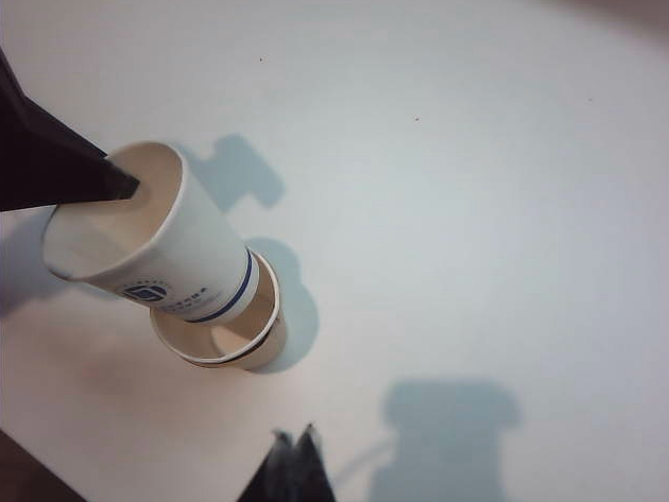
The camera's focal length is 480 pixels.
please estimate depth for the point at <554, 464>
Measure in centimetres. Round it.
34
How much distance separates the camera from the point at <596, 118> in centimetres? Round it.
44
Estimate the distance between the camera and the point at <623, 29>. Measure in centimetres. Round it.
47
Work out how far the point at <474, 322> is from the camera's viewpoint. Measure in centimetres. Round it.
38
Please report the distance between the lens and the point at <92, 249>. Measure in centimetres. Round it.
23
